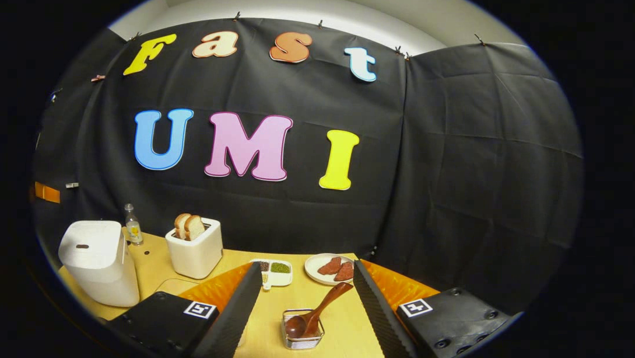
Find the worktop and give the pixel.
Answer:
(335, 340)

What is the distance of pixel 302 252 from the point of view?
0.830 metres

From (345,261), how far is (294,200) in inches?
14.26

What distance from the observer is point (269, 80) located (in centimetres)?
71.5

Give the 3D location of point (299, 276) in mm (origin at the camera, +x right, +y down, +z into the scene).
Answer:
(-56, 375, 553)

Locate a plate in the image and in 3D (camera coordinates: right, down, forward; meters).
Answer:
(313, 267), at (-0.010, 0.365, 0.614)

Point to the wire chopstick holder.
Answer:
(302, 336)

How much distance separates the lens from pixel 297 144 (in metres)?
0.777

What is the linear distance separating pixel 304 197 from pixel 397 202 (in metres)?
0.507

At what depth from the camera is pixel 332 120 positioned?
821 millimetres

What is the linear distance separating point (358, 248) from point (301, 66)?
110.4cm

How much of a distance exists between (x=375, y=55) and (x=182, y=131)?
1.203m

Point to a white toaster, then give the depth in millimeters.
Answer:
(194, 248), 401 millimeters

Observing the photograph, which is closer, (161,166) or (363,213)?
(161,166)

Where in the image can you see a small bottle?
[133, 225]

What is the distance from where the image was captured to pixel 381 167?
0.922 m

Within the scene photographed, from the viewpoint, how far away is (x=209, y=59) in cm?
60.2

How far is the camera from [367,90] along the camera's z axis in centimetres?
88.0

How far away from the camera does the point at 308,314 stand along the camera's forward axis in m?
0.286

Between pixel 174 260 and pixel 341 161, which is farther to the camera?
pixel 341 161

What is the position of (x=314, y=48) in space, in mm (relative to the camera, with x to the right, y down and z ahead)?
(0, -798, 776)

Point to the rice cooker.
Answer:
(95, 261)

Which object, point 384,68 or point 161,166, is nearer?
point 161,166
